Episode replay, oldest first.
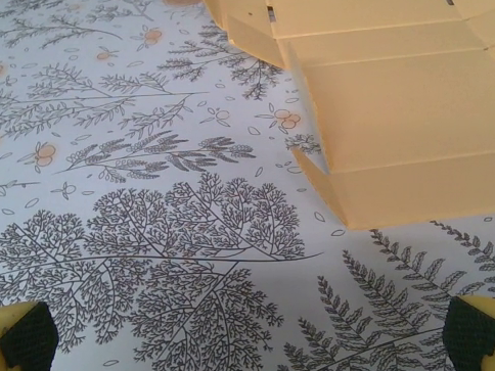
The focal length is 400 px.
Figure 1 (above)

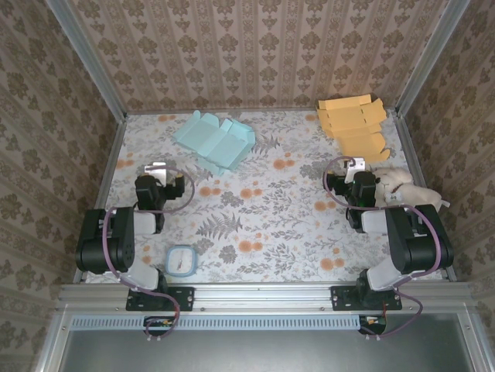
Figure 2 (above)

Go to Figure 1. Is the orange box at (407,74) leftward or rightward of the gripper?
right

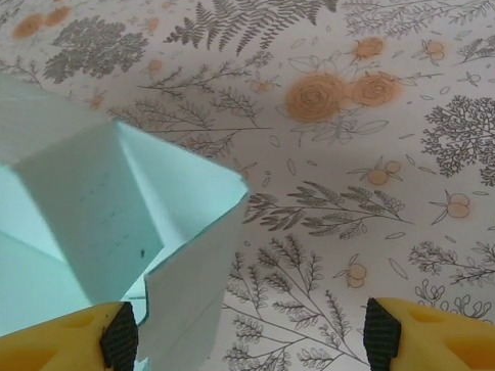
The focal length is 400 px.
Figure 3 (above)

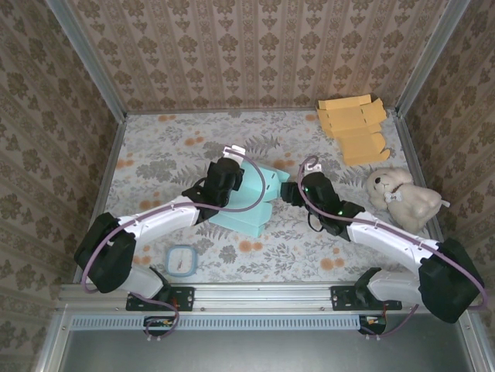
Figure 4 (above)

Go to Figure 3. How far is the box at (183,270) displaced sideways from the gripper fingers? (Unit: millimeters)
left 18 millimetres

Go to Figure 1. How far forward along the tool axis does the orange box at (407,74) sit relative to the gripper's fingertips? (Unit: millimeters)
approx. 194 millimetres

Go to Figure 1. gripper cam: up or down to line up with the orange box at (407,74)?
up

